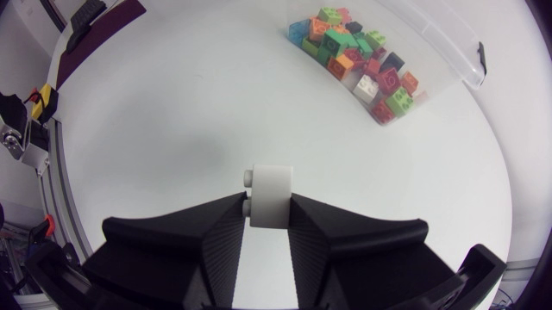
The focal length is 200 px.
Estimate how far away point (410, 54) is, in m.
0.141
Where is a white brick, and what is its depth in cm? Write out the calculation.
Position in the image: (269, 197)
Edge pixels: (266, 228), (268, 166)
Size in the image = sqrt((268 - 266)^2 + (228 - 166)^2) = 62 px
Real size: about 3.0 cm
Depth = focal length * real size / size in the image = 200 * 3.0 / 62 = 9.7 cm
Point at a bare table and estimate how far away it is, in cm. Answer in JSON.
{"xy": [172, 112], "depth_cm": 25.5}
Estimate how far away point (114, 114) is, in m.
0.253
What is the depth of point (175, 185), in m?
0.221
